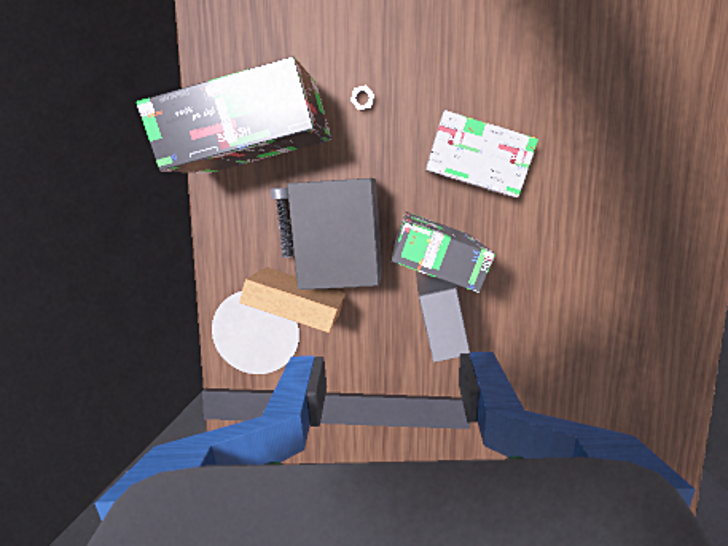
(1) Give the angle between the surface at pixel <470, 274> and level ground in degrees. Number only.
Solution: 0
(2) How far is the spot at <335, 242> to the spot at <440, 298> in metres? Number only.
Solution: 0.106
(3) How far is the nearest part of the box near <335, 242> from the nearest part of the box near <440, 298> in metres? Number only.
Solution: 0.033
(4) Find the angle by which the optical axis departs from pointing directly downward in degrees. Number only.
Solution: 12
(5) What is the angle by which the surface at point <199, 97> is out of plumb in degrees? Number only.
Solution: 90
